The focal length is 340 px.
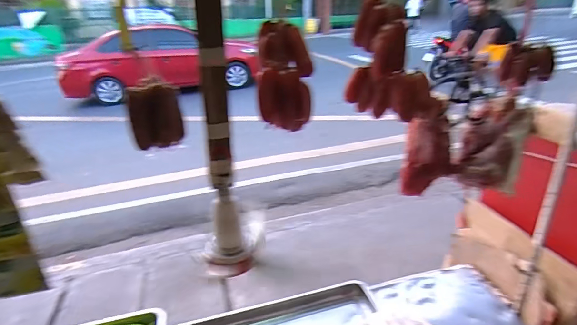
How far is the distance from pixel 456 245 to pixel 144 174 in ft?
5.470

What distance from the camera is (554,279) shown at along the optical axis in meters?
1.370

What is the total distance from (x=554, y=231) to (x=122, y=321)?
5.241ft

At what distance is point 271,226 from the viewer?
234.6 centimetres

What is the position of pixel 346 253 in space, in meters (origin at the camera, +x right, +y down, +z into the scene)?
(0.401, 0.623, 2.358)

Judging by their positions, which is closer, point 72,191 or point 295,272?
point 72,191

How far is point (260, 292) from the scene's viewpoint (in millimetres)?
2136

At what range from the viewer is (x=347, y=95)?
2.043 feet

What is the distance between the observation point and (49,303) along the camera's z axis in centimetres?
205.1

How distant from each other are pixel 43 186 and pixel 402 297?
953 millimetres

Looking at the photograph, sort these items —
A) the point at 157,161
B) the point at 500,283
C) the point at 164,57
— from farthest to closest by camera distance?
the point at 500,283 > the point at 157,161 > the point at 164,57

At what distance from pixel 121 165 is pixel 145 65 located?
11.47 inches

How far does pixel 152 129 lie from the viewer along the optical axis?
469 millimetres

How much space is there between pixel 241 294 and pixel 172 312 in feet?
1.289

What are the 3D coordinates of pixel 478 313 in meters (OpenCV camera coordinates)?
(0.535, 0.425, 0.966)

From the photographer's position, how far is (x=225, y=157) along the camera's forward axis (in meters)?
0.557

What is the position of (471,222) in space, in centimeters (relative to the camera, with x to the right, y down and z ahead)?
(94.2, 30.8, 176.8)

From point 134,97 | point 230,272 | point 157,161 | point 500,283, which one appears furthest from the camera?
point 500,283

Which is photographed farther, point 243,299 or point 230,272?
point 243,299

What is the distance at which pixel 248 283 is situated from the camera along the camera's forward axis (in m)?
2.097

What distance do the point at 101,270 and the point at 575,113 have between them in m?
2.512

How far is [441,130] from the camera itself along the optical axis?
0.674 metres

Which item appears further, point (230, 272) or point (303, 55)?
point (230, 272)
